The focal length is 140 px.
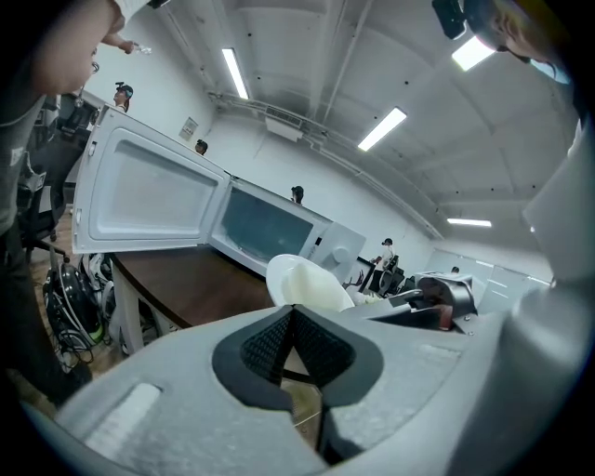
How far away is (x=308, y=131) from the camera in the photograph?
2.924 meters

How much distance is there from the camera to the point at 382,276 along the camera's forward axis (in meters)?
2.424

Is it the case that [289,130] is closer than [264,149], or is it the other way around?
[289,130]

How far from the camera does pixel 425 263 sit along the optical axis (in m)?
3.721

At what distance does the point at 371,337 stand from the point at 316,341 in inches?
1.33

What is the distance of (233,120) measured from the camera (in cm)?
321.8

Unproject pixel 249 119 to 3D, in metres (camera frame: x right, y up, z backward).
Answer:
(-1.343, 3.387, -3.234)

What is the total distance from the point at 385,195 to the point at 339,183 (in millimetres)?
1324

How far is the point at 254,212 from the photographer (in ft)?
1.418

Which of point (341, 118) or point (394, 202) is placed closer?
point (341, 118)

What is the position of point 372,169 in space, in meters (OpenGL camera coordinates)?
(1.936, 1.720, -3.129)

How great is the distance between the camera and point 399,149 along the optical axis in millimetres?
2593

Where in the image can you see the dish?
(307,284)

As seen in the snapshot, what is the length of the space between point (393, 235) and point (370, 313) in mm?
4471

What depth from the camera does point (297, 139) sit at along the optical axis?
319.8cm

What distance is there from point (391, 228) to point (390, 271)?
159.4 centimetres

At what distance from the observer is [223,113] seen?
3.160 metres

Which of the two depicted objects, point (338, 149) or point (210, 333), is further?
point (338, 149)
